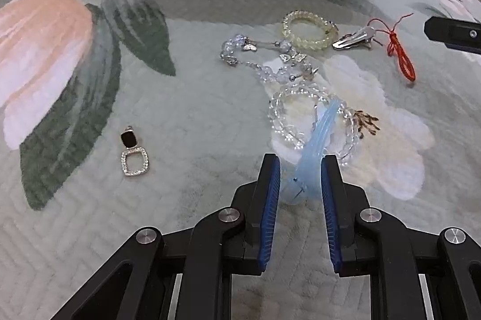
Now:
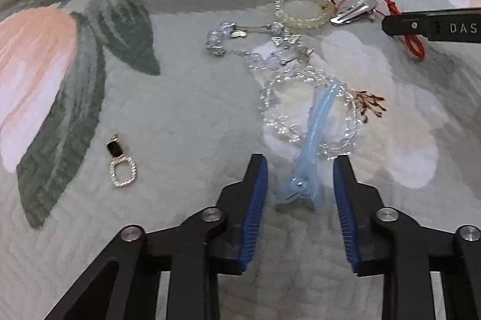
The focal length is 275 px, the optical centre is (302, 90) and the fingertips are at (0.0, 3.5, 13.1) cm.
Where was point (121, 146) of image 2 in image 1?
[136, 137]
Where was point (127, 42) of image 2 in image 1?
[143, 42]
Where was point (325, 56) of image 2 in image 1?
[327, 76]
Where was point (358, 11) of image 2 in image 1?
[358, 38]
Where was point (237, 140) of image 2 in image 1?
[247, 143]
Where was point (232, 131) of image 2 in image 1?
[243, 134]
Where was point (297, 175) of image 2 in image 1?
[302, 178]
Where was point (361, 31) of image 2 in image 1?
[359, 57]
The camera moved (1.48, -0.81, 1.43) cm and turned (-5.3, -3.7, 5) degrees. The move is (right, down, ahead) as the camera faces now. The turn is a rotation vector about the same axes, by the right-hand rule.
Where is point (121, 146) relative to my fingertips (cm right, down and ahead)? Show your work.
Same point in image 1: (136, 137)
Lens distortion: too large to triangulate
Depth by eye ≈ 11.5 cm
Right of the camera ≈ -9.2 cm
Down from the camera ≈ 2.8 cm
Offset = (right, down, depth) − fingertips = (-9.2, 2.8, 11.5) − (0.0, 3.5, 13.1) = (-9.2, -0.7, -1.6) cm
Is that point where the fingertips would close? no
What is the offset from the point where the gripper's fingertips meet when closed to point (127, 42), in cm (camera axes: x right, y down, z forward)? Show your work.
Same point in image 1: (143, 42)
Lens distortion: too large to triangulate
Depth by eye ≈ 15.7 cm
Right of the camera ≈ -11.9 cm
Down from the camera ≈ -3.3 cm
Offset = (right, down, depth) − fingertips = (-11.9, -3.3, 15.7) − (0.0, 3.5, 13.1) = (-11.9, -6.8, 2.6) cm
Is that point where the fingertips would close? no
